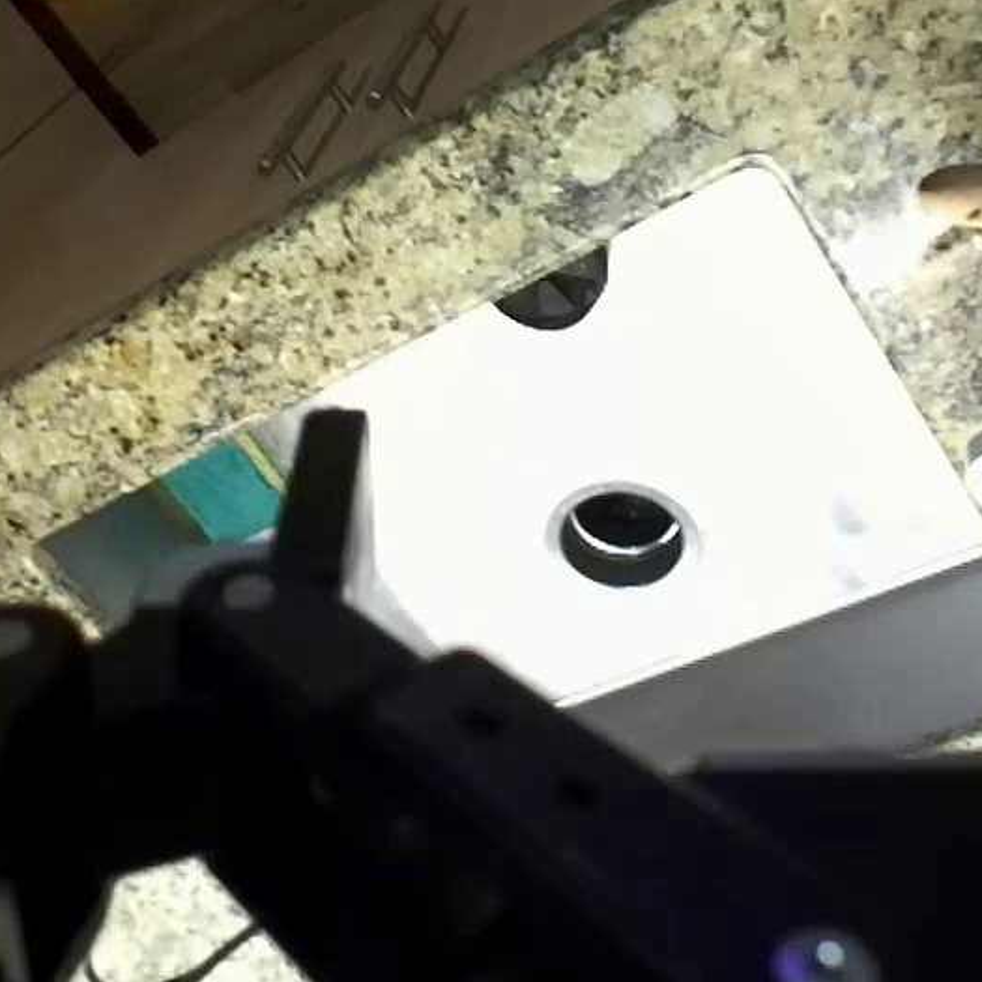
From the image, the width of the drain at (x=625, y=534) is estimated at 9.7 centimeters.
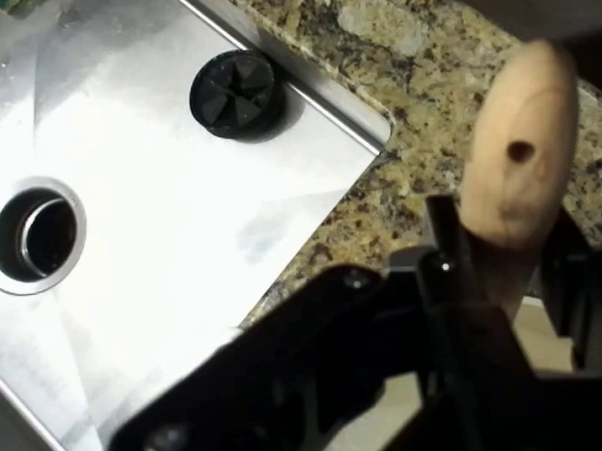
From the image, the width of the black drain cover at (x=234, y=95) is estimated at 8.6 centimeters.
